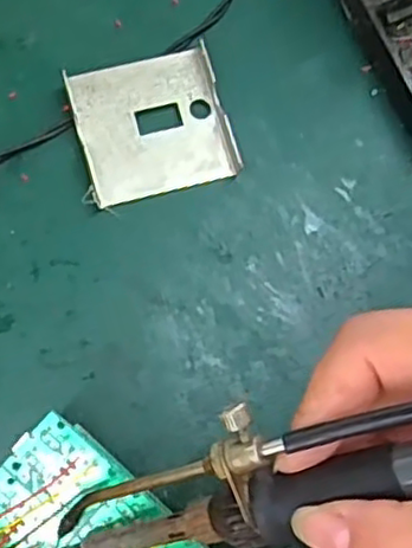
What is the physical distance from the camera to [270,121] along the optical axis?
0.37 m

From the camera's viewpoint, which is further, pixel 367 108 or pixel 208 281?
pixel 367 108

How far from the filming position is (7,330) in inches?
12.62

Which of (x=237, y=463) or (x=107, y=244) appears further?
(x=107, y=244)

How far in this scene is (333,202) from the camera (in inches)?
14.12

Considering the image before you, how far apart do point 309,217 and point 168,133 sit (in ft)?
0.25

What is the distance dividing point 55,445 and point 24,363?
7.1 centimetres

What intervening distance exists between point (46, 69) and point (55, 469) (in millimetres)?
195

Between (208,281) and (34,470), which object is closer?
(34,470)

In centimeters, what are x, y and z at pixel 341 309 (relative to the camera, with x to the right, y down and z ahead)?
(6.0, 1.7, 34.5)

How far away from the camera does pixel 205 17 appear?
0.38 m

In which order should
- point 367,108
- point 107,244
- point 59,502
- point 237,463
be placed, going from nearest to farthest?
point 237,463 < point 59,502 < point 107,244 < point 367,108

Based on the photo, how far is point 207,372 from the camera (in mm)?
327

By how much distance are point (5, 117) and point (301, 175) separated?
0.463ft

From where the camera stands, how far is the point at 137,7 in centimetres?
37.2

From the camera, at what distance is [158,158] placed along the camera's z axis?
13.79 inches

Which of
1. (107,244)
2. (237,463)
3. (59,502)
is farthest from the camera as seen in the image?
(107,244)

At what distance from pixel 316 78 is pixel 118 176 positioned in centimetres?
11.0

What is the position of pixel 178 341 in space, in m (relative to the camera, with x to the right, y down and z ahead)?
(-0.013, 0.030, 0.330)

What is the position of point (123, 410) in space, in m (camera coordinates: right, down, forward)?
(-0.036, 0.059, 0.319)

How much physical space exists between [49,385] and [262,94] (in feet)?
0.56

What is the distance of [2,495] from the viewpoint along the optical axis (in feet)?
0.82

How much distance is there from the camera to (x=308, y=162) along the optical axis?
1.198 feet
